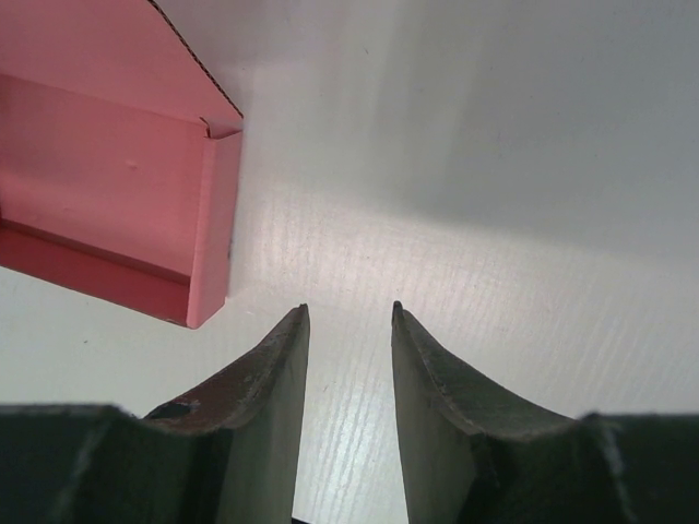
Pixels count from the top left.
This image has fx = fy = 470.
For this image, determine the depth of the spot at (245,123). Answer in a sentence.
The camera is separated from the spot at (245,123) by 0.184 m.

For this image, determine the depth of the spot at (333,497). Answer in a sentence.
The camera is separated from the spot at (333,497) by 0.258 m.

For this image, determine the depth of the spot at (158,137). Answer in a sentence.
The camera is separated from the spot at (158,137) by 0.196 m.

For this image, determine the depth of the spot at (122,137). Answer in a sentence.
The camera is separated from the spot at (122,137) by 0.201 m.

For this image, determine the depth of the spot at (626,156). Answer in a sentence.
The camera is separated from the spot at (626,156) by 0.155 m.

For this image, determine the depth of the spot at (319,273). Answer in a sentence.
The camera is separated from the spot at (319,273) by 0.203 m.

